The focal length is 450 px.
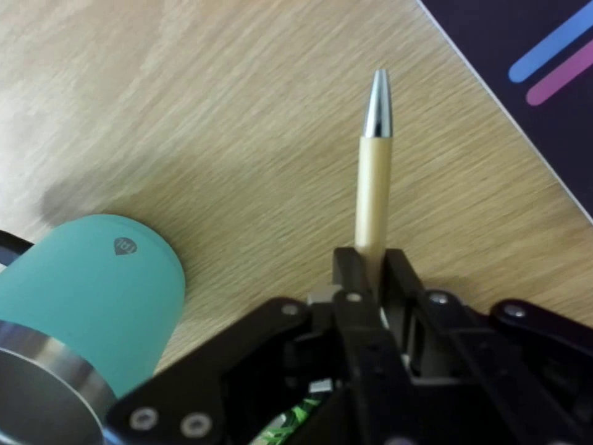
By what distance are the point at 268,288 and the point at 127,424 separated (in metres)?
0.20

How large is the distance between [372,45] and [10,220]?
230mm

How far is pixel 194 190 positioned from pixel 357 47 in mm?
113

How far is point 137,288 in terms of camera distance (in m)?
0.22

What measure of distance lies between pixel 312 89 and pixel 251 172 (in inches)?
2.12

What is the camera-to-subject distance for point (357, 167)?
235mm

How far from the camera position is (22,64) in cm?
22.7

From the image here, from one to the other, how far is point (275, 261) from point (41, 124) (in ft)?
0.48

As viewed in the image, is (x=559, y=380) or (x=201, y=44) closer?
(x=559, y=380)

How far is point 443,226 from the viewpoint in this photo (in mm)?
247

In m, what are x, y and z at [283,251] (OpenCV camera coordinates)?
(-0.007, 0.017, 0.263)

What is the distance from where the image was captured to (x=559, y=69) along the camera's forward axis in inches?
7.84

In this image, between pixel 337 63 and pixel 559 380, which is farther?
pixel 337 63

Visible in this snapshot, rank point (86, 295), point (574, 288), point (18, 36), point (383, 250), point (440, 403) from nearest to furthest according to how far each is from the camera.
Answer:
point (440, 403) < point (383, 250) < point (86, 295) < point (18, 36) < point (574, 288)

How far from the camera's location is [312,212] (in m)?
0.25

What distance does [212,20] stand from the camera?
209 millimetres

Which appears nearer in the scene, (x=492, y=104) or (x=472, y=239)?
(x=492, y=104)

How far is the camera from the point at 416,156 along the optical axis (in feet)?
0.75

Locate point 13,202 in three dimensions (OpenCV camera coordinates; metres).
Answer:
(-0.166, -0.012, 0.265)

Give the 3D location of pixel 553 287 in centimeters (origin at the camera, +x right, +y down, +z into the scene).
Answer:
(14.5, 3.7, 25.8)

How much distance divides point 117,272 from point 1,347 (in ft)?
0.21

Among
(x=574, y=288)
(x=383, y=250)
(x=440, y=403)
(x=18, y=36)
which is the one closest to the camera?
(x=440, y=403)

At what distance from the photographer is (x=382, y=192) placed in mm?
158
